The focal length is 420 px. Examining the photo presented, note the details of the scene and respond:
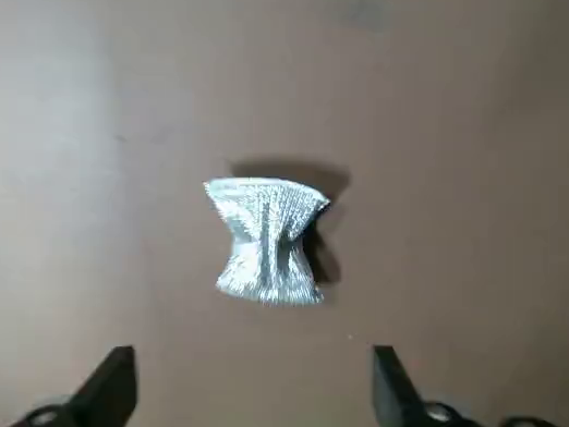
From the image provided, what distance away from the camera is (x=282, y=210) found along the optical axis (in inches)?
11.45

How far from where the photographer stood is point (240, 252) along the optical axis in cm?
31.0

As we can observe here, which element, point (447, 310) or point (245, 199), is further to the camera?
point (447, 310)

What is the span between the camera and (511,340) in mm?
350

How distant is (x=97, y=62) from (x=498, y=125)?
0.847 feet

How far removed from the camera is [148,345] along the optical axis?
411 mm

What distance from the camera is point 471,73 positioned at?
24.6cm

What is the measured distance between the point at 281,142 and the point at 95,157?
0.458ft

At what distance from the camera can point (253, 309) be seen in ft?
1.21

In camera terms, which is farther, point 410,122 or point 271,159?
point 271,159

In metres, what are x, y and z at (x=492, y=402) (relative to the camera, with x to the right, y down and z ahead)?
(0.192, 0.175, 0.393)

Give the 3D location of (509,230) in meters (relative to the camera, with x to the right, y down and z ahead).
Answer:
(0.158, 0.012, 0.297)

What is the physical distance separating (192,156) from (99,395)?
20.7 cm

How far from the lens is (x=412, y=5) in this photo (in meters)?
0.23

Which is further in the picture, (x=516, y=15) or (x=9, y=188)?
(x=9, y=188)

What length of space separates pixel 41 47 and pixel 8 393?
1.369 feet

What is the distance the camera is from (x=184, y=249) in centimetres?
34.3

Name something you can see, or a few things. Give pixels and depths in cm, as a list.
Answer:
- cloth (267, 236): 29.9 cm
